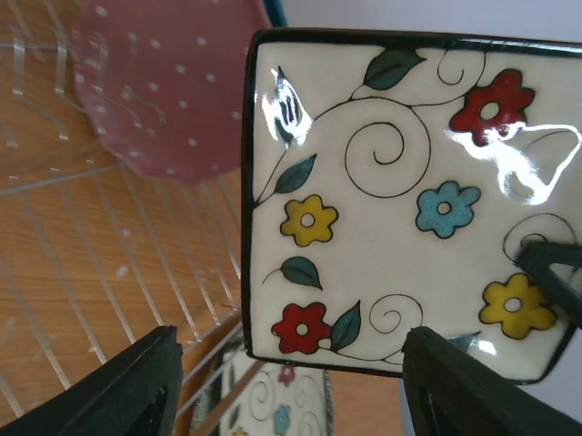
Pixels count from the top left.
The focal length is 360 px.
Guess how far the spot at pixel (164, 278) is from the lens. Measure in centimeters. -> Its depth is about 37.6 cm.
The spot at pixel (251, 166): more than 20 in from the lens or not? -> Nope
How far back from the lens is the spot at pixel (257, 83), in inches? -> 7.1 in.
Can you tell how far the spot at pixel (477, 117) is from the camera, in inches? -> Estimated at 7.3 in.
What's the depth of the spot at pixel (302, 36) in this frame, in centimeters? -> The camera is 17.3 cm from the spot at pixel (302, 36).
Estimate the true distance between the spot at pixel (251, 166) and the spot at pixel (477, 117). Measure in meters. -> Best guess: 0.123 m.
